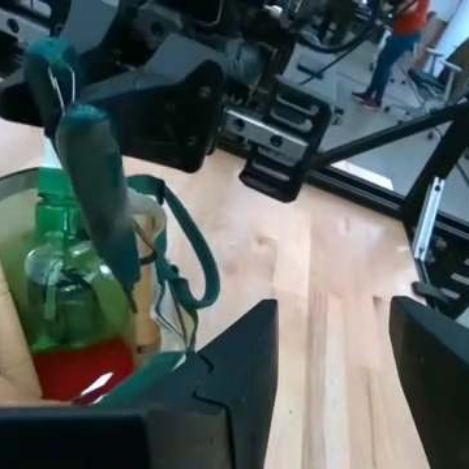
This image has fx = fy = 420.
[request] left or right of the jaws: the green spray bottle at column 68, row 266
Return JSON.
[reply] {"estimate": "left"}
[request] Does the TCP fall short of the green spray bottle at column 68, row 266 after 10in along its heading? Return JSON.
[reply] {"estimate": false}
